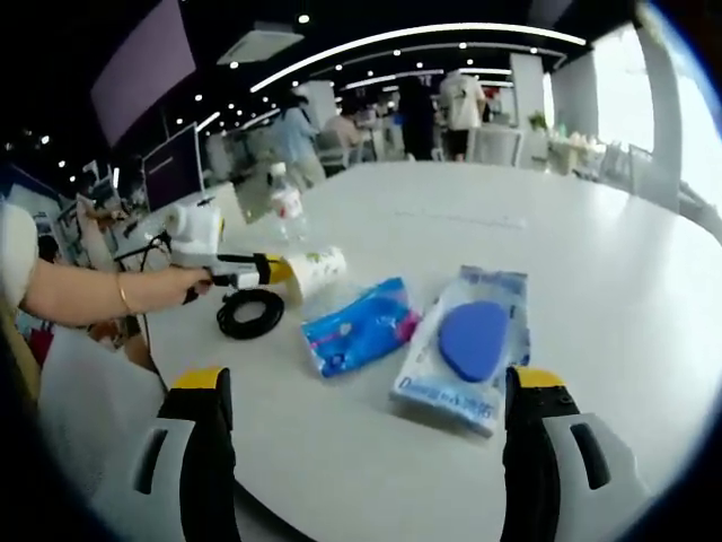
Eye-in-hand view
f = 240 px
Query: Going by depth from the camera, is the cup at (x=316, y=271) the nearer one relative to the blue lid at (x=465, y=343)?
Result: No.
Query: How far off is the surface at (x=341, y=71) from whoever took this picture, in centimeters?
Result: Maybe 409.8cm.
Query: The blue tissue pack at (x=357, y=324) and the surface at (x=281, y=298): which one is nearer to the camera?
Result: The blue tissue pack at (x=357, y=324) is closer.
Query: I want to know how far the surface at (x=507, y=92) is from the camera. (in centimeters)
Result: About 343.1cm from the camera.
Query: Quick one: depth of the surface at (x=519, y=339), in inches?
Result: It's 8.4in away.
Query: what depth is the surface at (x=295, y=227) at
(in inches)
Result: Approximately 19.5in.
